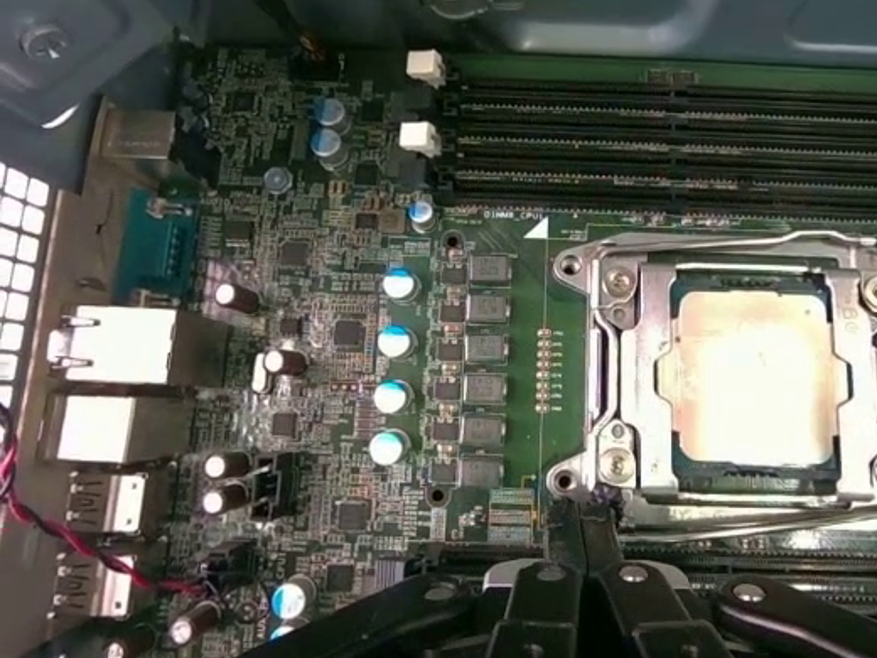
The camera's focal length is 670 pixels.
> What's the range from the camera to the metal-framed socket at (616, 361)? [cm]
Looks like 17.4cm.
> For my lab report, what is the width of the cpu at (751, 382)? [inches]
2.0in
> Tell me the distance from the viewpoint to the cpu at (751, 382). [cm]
About 17.0cm.
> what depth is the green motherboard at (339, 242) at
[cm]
Maybe 18.4cm.
